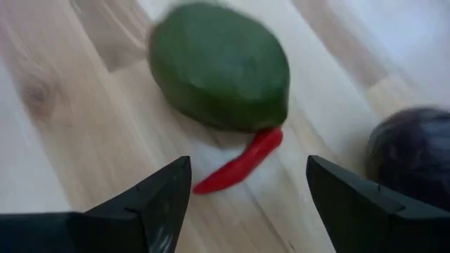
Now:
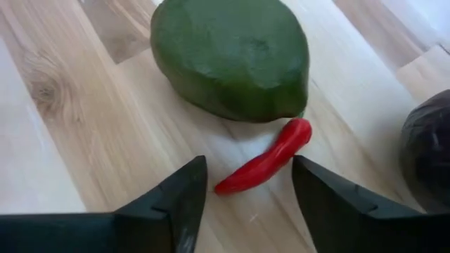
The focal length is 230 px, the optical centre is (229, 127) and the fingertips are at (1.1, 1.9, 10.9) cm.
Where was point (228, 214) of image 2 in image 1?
[211, 211]
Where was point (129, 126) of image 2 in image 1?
[119, 131]
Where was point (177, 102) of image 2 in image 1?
[167, 109]
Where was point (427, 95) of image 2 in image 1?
[388, 114]
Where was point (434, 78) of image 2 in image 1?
[393, 99]
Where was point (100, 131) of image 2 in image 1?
[91, 135]
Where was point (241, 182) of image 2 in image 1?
[219, 182]
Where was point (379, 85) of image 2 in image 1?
[349, 103]
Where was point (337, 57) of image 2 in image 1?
[314, 77]
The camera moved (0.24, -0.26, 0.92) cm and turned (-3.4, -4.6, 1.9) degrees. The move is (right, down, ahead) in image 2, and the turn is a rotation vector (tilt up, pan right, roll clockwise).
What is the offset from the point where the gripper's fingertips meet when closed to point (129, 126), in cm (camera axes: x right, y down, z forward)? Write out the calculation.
Match in image 1: (119, 131)
Lens distortion: small
Without the rotation = (119, 131) rotated by (3.4, 4.6, -1.9) degrees = (141, 121)
Shift in x = 141 - 129 = 12 px
Pixels from centre = 141 - 229 = -88 px
Depth = (focal length × move right - pixels from centre × move ahead) / shift = (230 × 0.24 - (-88) × 0.92) / 12 = (55.2 - (-80.96)) / 12 = 136.16 / 12 = 11.3 cm
Right of the camera = (x - centre x) × depth / focal length = (129 - 229) × 11.3 / 230 = -4.9 cm
Down from the camera = (y - centre y) × depth / focal length = (126 - 127) × 11.3 / 230 = 0.0 cm
Offset = (right, down, depth) - fingertips = (-4.9, 0.0, 11.3) - (1.1, 1.9, 10.9) = (-6.0, -1.9, 0.4) cm
Is that point where the fingertips would close? no
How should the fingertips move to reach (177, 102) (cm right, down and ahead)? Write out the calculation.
Match in image 1: (167, 109)
Lens distortion: small
Without the rotation = (167, 109) rotated by (3.4, 4.6, -1.9) degrees = (185, 97)
Shift in x = 185 - 177 = 8 px, too small to triangulate
Depth by eye ≈ 11.7 cm
Right of the camera = (x - centre x) × depth / focal length = (177 - 229) × 11.7 / 230 = -2.6 cm
Down from the camera = (y - centre y) × depth / focal length = (102 - 127) × 11.7 / 230 = -1.3 cm
Offset = (right, down, depth) - fingertips = (-2.6, -1.3, 11.7) - (1.1, 1.9, 10.9) = (-3.7, -3.2, 0.8) cm
Is that point where the fingertips would close? no
